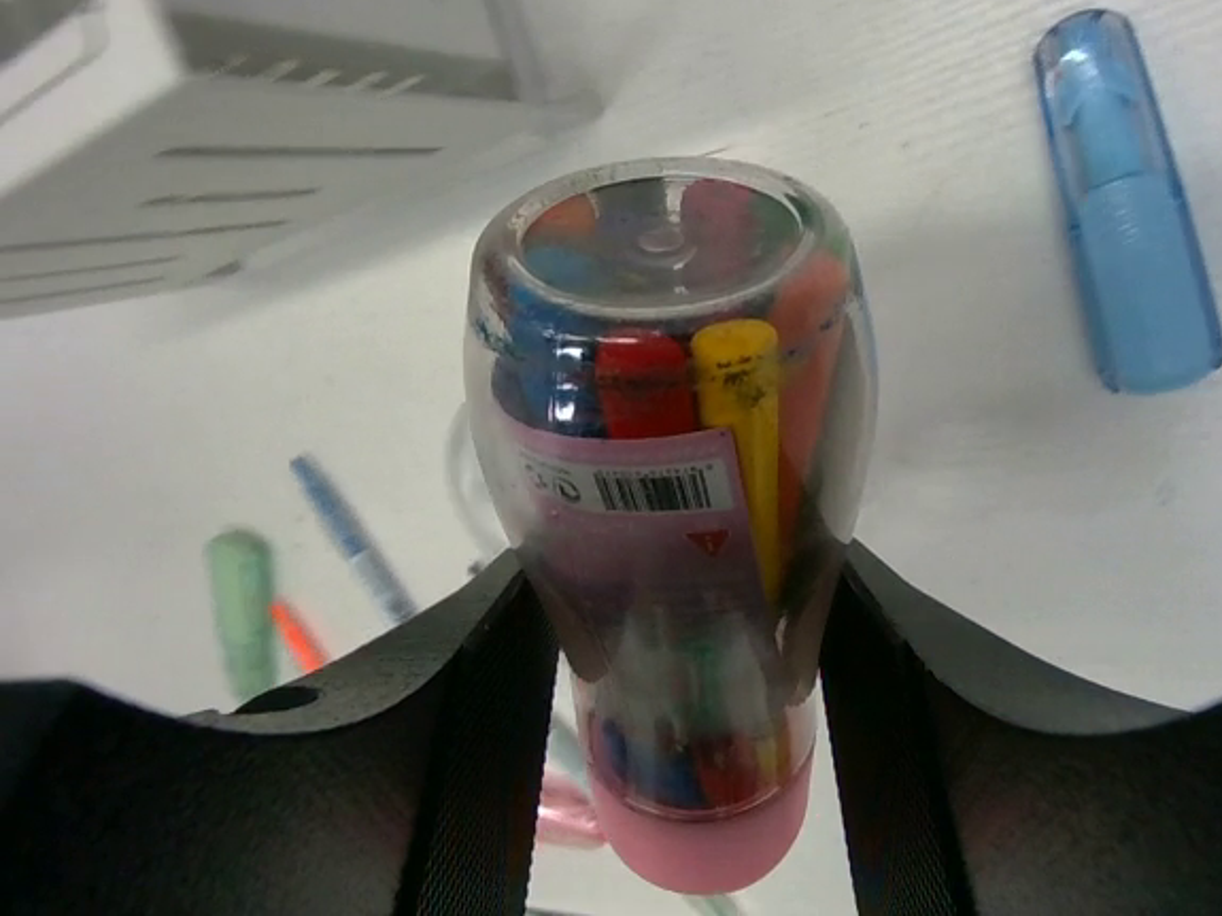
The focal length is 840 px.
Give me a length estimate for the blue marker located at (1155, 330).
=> approximately 8.5 cm
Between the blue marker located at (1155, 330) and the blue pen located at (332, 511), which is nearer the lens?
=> the blue marker
